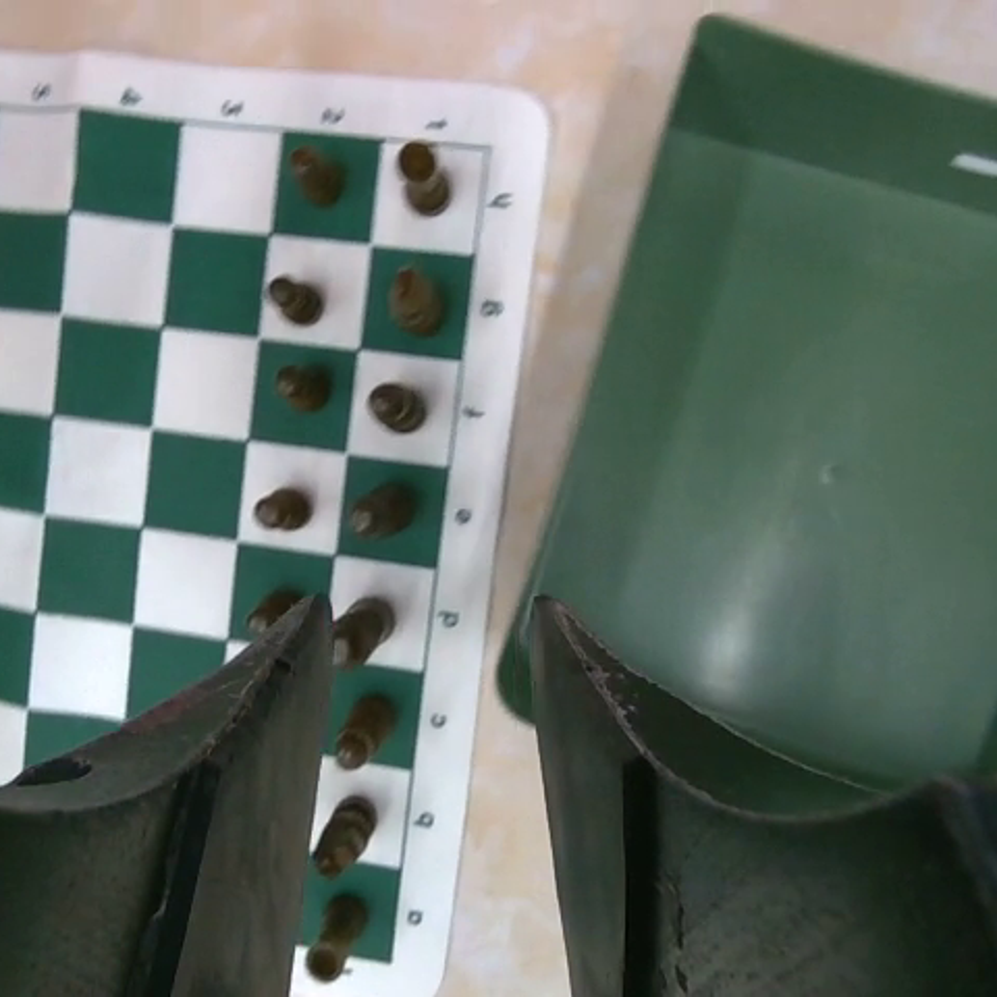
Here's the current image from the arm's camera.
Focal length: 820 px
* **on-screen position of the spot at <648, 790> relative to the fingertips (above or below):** Below.
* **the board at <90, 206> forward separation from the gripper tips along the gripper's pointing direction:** 195 mm.
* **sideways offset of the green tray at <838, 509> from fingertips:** Right: 135 mm.
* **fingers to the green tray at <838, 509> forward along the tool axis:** 95 mm.
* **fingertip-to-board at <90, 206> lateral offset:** Left: 129 mm.
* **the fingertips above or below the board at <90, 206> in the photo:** Below.
